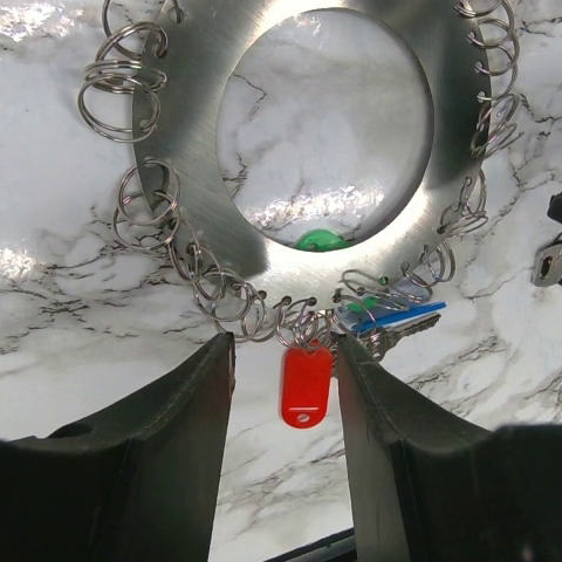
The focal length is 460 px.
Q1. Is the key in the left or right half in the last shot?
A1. Right

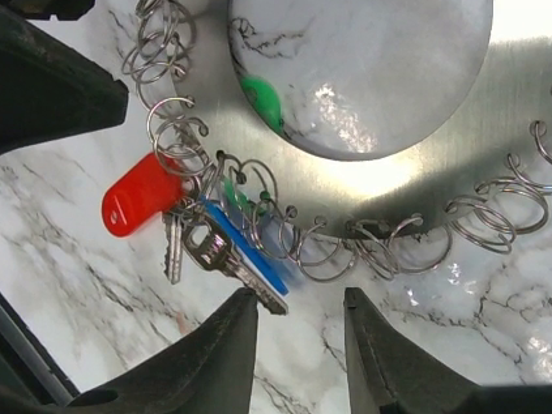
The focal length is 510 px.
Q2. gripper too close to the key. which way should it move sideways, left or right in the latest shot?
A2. Right

